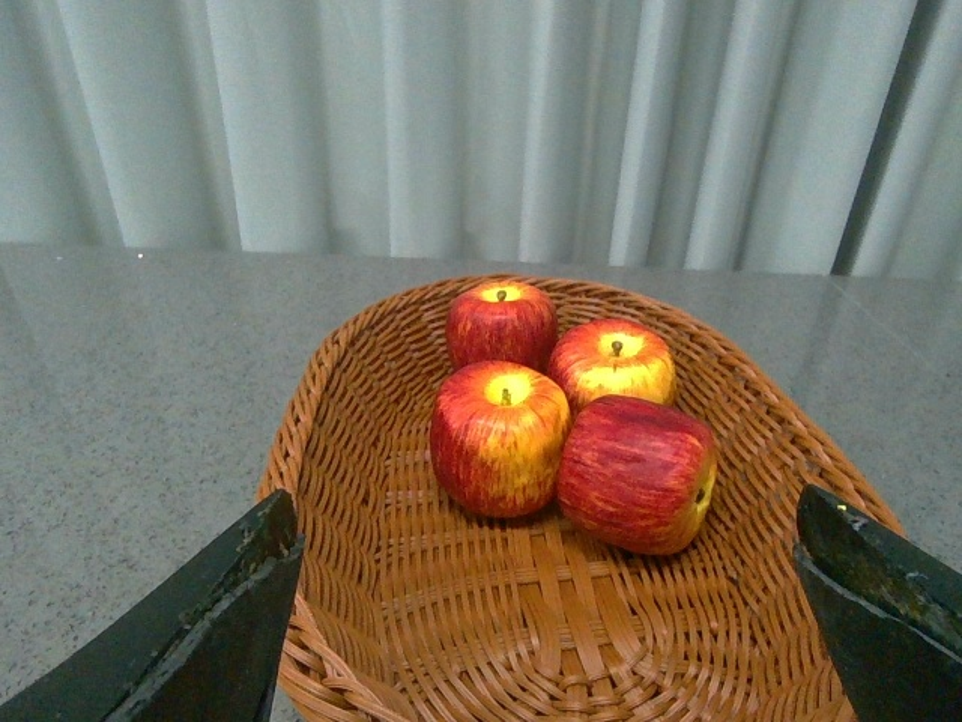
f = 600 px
The distance between the lens and the apple seen at x=639, y=459 is 24.3 cm.
The apple seen at x=639, y=459 is roughly 6.6 cm across.
